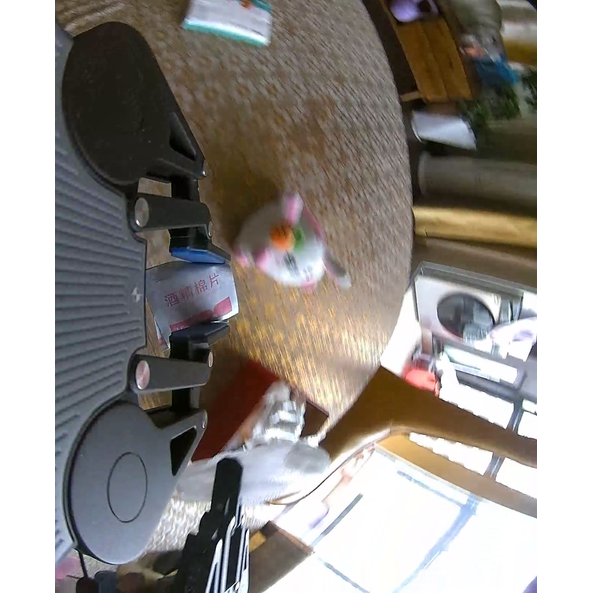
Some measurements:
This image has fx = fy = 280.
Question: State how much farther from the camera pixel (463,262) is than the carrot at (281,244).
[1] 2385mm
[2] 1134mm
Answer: [2]

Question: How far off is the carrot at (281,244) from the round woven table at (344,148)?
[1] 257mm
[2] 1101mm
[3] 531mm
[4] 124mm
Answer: [1]

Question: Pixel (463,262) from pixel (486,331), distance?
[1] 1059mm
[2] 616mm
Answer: [2]

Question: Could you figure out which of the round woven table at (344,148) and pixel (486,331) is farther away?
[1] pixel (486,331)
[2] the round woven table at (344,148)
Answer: [1]

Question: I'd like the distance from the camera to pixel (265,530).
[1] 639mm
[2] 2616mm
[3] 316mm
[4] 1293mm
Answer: [1]

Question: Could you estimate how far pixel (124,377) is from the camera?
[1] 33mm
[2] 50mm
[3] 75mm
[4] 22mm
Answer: [2]

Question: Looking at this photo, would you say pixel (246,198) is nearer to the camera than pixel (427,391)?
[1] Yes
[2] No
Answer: [1]

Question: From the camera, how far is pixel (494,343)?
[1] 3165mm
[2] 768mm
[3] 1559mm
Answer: [3]

